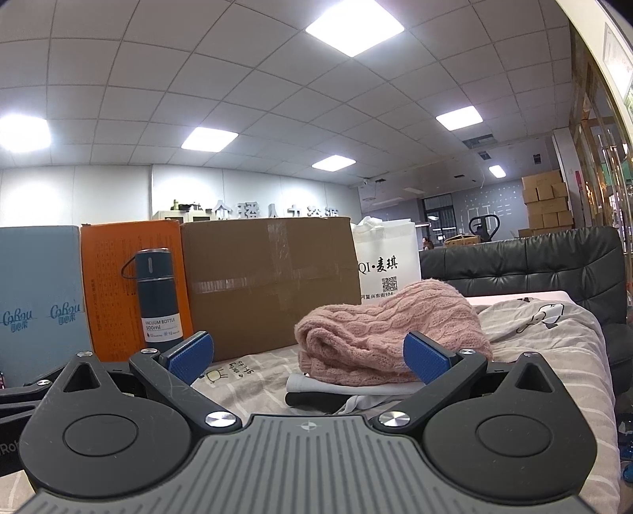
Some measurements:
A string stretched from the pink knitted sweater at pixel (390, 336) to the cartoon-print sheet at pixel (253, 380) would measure 0.2 m.
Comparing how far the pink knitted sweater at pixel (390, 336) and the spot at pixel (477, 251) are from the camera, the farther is the spot at pixel (477, 251).
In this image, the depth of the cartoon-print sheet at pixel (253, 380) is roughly 0.4 m.
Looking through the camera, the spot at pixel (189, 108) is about 2.6 m away.
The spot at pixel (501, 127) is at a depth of 3.3 m.
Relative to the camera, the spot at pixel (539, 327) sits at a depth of 0.3 m.
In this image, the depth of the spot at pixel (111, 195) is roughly 3.3 m.
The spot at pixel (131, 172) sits 3.5 m from the camera.
